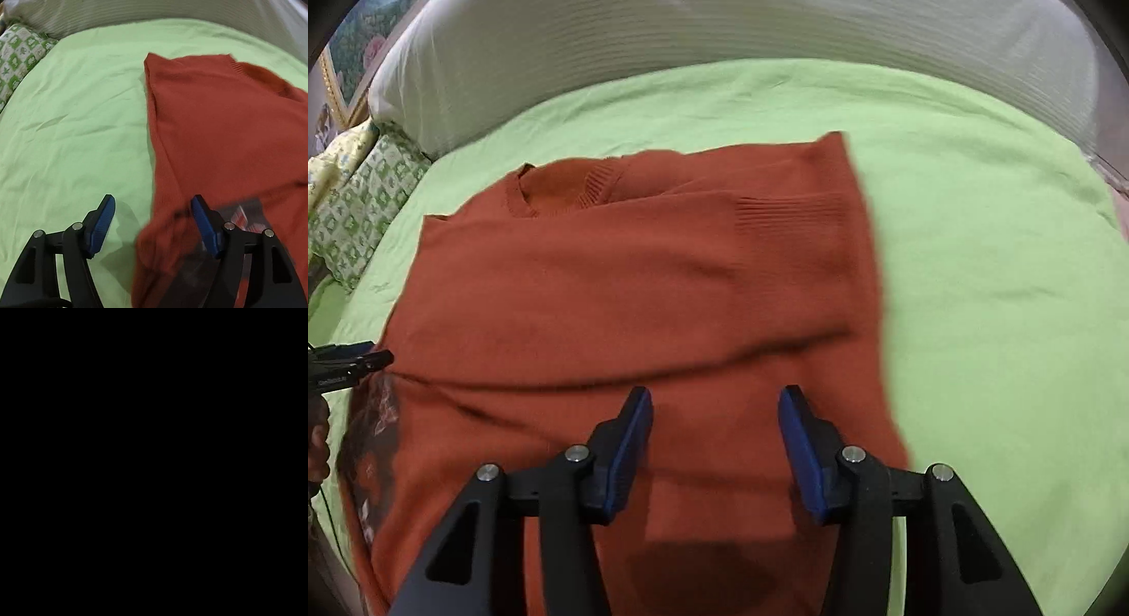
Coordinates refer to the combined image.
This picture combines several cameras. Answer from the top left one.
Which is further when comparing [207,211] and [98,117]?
[98,117]

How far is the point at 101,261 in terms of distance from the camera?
101 millimetres

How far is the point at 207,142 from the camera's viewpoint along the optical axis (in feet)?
0.468

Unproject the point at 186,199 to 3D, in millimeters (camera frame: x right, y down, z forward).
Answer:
(29, 39, 121)

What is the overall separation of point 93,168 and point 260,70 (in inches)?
12.26

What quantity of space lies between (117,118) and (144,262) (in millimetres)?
154

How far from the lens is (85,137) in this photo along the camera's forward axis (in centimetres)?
15.6

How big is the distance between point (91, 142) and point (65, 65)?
23.1cm

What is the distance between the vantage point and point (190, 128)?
5.90 inches

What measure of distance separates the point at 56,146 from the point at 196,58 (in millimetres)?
252

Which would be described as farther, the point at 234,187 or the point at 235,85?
the point at 235,85

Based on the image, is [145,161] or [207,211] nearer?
[207,211]

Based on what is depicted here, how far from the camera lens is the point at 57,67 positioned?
0.231 meters

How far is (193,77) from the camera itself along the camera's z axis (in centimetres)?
18.2

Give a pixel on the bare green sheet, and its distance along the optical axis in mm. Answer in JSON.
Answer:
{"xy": [66, 132], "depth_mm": 160}

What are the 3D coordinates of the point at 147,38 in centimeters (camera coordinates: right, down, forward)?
(-1.3, -24.8, 24.3)

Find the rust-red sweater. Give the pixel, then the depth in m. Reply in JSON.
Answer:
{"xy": [227, 123], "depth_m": 0.152}

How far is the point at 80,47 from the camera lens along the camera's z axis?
251 mm

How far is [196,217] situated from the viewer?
97 mm
